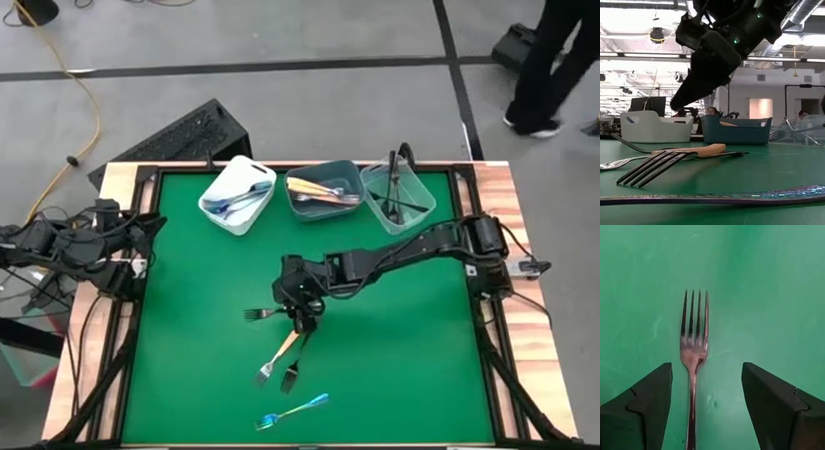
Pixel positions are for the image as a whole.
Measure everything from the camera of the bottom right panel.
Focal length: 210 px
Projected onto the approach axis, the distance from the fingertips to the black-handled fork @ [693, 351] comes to 0.07 m.
